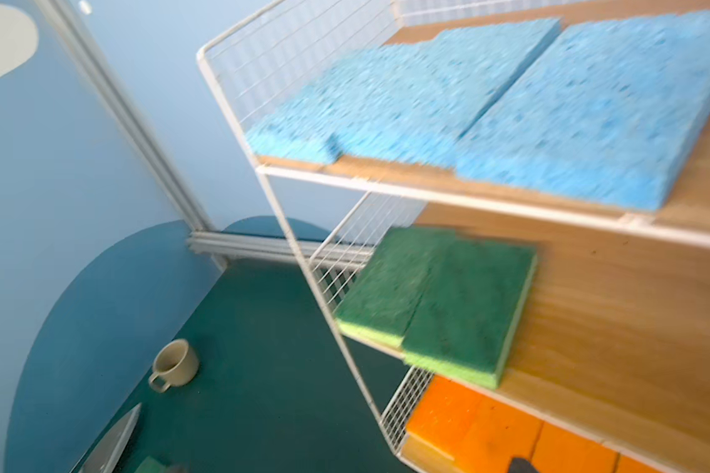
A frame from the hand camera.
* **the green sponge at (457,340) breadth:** 76mm
